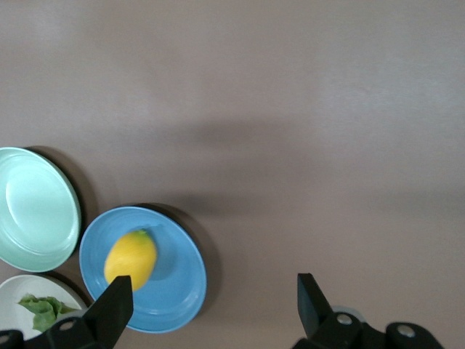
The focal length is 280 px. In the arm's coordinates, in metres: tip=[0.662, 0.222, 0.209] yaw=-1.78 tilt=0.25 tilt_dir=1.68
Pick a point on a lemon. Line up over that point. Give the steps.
Lemon: at (131, 259)
Going straight down, the gripper lands at: (262, 190)
Offset right in the picture ≈ -0.161 m
Offset up in the picture ≈ -0.083 m
Picture right, in the arm's axes = (cos(yaw), sin(yaw)) = (cos(-1.78), sin(-1.78)) = (-0.208, -0.978)
Picture up, in the arm's axes = (-sin(yaw), cos(yaw)) = (0.978, -0.208)
Move = offset right * picture right + offset up * picture up = -0.161 * (-0.208, -0.978) + (-0.083) * (0.978, -0.208) = (-0.048, 0.175) m
Goal = tip + move = (0.662, 0.222) + (-0.048, 0.175) = (0.614, 0.397) m
Distance to move = sqrt((-0.048)^2 + 0.175^2) = 0.181 m
Lined up before the move (within 0.02 m)? 0.181 >= 0.02, so no
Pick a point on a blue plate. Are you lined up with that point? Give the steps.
Blue plate: at (175, 295)
Going straight down, the gripper lands at: (262, 190)
Offset right in the picture ≈ -0.126 m
Offset up in the picture ≈ -0.163 m
Picture right, in the arm's axes = (cos(yaw), sin(yaw)) = (cos(-1.78), sin(-1.78)) = (-0.208, -0.978)
Picture up, in the arm's axes = (-sin(yaw), cos(yaw)) = (0.978, -0.208)
Move = offset right * picture right + offset up * picture up = -0.126 * (-0.208, -0.978) + (-0.163) * (0.978, -0.208) = (-0.133, 0.157) m
Goal = tip + move = (0.662, 0.222) + (-0.133, 0.157) = (0.529, 0.379) m
Distance to move = sqrt((-0.133)^2 + 0.157^2) = 0.206 m
Lined up (within 0.02 m)? 0.206 >= 0.02, so no
